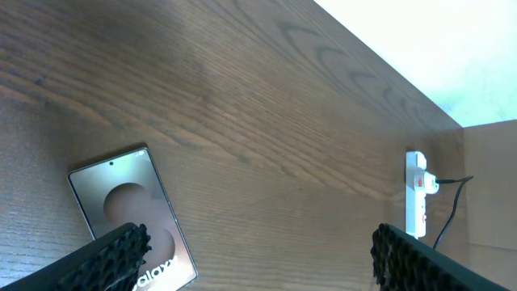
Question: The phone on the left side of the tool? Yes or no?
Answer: Yes.

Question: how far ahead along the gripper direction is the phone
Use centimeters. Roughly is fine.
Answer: Close to 15 centimeters.

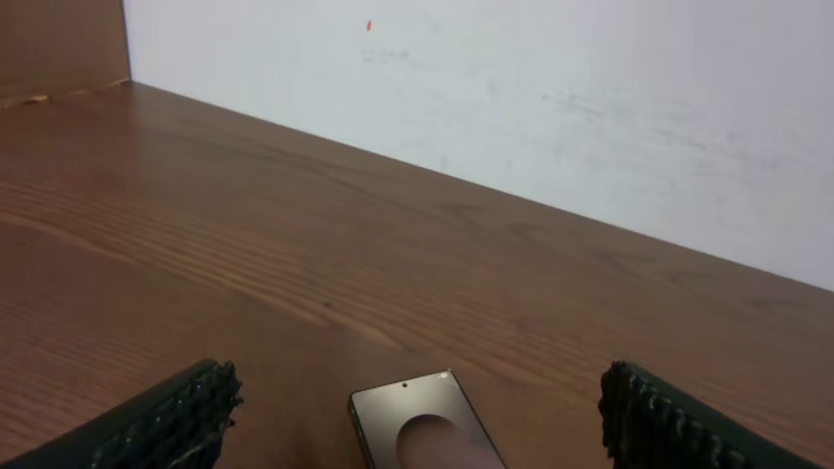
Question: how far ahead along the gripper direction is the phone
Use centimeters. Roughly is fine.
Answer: Close to 11 centimeters.

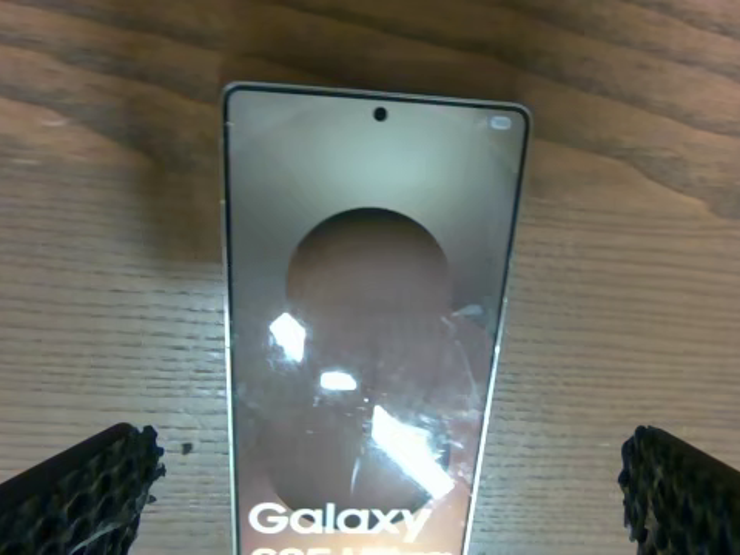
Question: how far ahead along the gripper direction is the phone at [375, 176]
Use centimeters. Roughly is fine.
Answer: Close to 6 centimeters.

